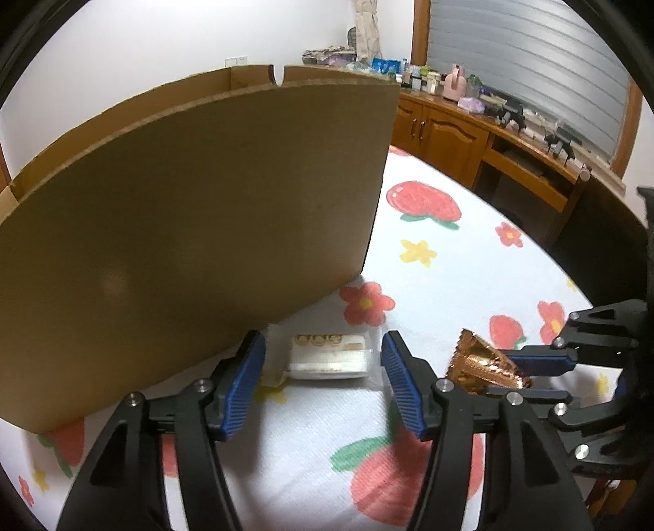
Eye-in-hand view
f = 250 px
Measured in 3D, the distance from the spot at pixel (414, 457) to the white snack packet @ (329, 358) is 7.6 centimetres.
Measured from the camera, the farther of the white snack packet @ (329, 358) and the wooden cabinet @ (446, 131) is the wooden cabinet.
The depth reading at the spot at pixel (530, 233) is 105.3 centimetres.
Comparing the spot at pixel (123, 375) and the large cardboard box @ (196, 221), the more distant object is the spot at pixel (123, 375).
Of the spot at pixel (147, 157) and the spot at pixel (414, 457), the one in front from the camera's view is the spot at pixel (147, 157).
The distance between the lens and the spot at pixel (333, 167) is 9.2 centimetres.
